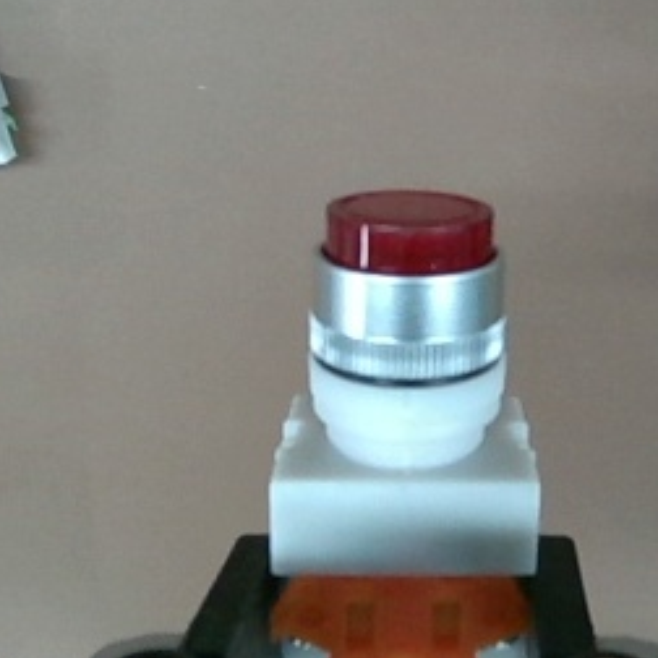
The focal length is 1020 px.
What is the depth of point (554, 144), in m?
0.427
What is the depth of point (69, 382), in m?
0.455
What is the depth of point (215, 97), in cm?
41.5
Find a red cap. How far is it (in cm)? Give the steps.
Position in the image: (385, 233)
Edges: (327, 233), (492, 233)
Apparent span = 492 − 327 = 165 px
Real span ≈ 2.3 cm
Depth = focal length × real span / apparent span = 1020 × 2.3 / 165 = 14.2 cm
